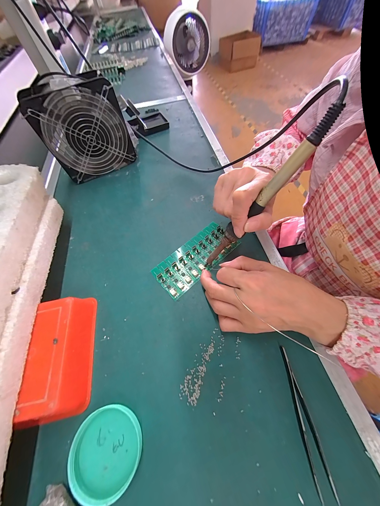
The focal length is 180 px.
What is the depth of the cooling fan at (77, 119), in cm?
35.1
